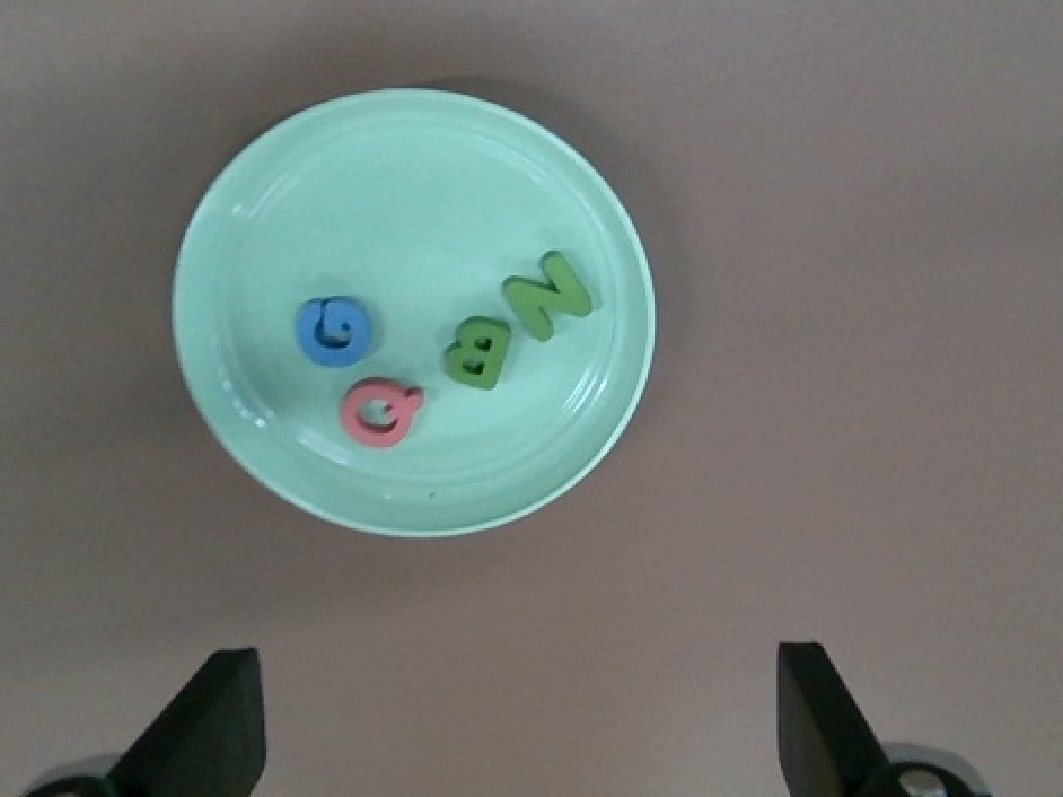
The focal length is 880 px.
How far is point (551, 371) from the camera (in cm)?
39.9
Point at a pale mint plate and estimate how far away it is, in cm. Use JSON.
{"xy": [400, 202], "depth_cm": 36.7}
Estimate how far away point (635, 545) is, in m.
0.441
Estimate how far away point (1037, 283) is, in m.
0.406
